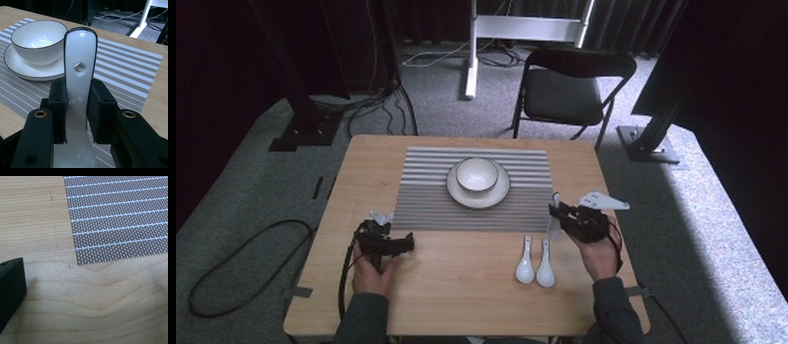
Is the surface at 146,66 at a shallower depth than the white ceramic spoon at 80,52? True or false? False
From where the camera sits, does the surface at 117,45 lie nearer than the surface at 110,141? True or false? False
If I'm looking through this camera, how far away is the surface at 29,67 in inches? 12.6
